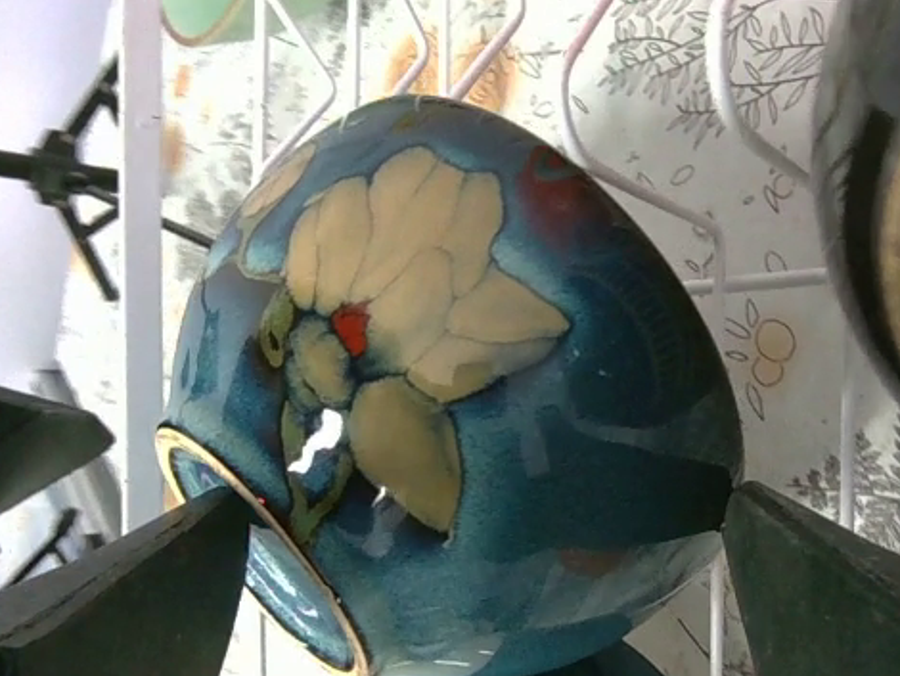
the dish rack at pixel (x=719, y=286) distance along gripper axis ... 7.7 cm
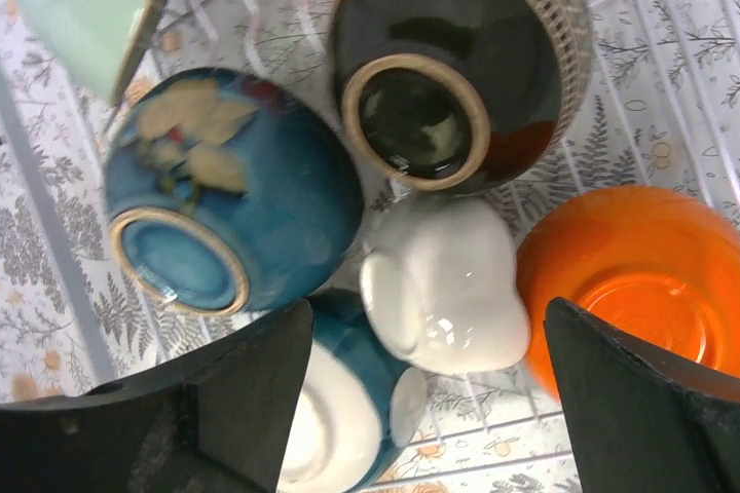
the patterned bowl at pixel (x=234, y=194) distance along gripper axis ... 4.6 cm
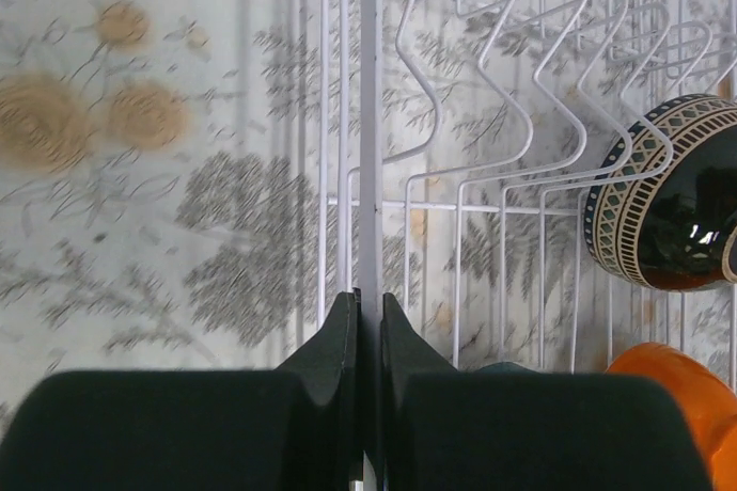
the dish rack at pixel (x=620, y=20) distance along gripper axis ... 24.5 cm
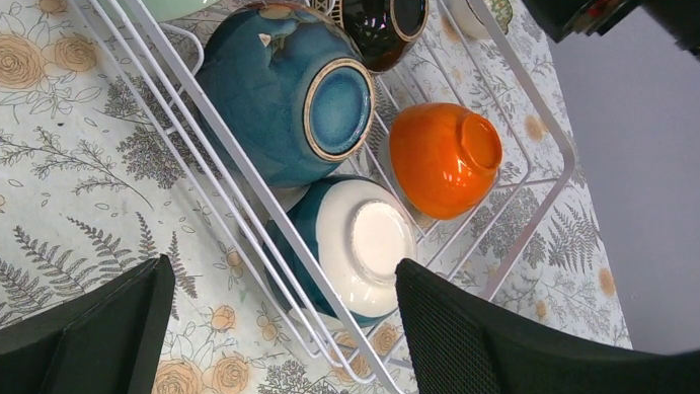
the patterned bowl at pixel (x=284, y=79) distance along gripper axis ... 12.4 cm
